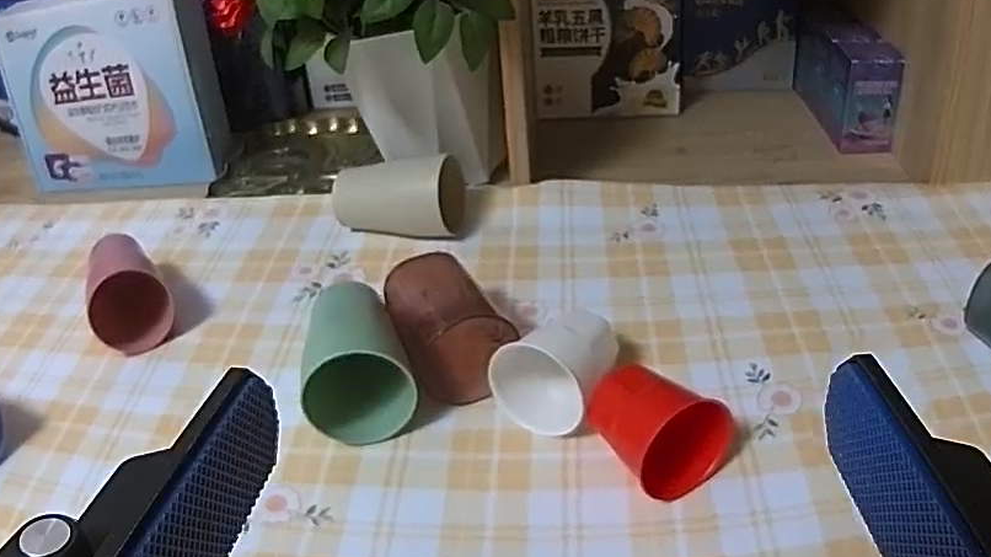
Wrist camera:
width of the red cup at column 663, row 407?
5.3 cm.

